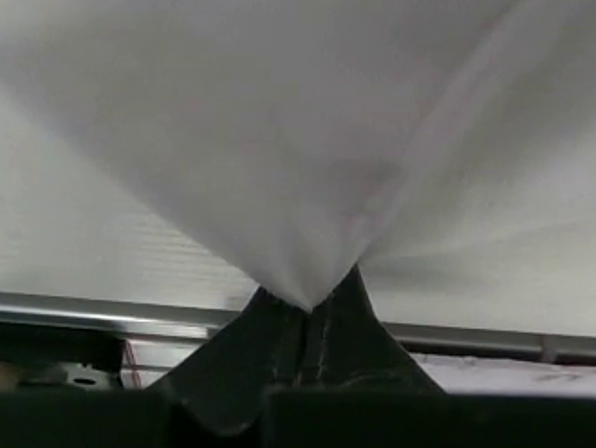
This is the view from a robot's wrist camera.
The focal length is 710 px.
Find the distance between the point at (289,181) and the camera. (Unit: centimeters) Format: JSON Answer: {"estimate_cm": 12.0}
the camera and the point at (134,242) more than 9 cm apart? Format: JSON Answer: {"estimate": true}
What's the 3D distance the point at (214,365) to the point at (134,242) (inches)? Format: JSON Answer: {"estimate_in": 2.4}
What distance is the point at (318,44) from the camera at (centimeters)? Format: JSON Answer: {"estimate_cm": 9.0}
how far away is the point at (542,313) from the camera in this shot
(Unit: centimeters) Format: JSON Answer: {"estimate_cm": 16.8}
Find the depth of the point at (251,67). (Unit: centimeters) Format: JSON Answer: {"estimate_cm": 9.5}
